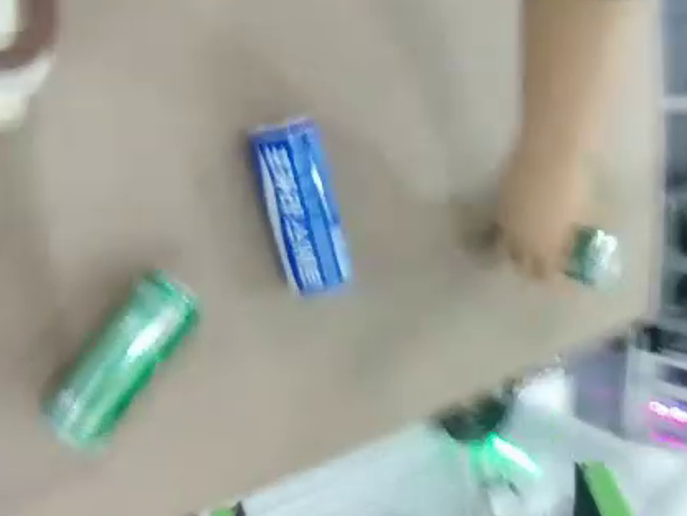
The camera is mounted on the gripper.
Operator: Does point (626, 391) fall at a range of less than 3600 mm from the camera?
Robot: yes
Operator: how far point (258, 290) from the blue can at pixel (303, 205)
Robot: 86 mm
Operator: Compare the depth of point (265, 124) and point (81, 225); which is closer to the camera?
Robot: point (81, 225)
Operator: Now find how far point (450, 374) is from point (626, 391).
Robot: 2417 mm
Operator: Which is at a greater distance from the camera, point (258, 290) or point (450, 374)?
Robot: point (450, 374)
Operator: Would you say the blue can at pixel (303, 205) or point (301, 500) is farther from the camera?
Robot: point (301, 500)
